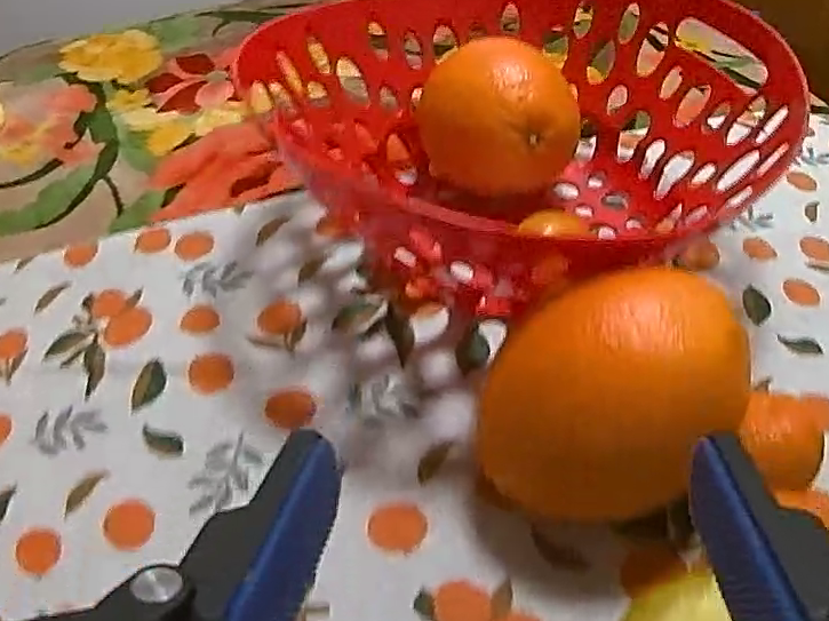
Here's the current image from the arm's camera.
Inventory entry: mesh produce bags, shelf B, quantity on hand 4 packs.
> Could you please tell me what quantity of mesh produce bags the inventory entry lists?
The entry lists 4 packs of mesh produce bags.
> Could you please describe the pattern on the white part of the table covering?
It is printed with small orange fruits, green leaves and grey leafy sprigs.
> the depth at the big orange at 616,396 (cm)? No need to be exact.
19 cm.
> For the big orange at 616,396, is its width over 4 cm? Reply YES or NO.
YES.
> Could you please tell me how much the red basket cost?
I'm sorry, but I can't tell the basket's price from this photo.
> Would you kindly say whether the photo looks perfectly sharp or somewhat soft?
The photo looks somewhat soft, with a little blur and limited fine detail.
